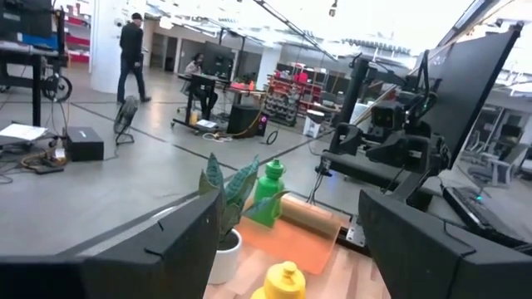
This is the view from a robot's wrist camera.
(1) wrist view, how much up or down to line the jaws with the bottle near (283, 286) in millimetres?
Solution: 191 mm down.
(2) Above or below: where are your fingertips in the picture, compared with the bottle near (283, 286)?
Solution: Above.
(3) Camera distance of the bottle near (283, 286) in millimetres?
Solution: 302 mm.
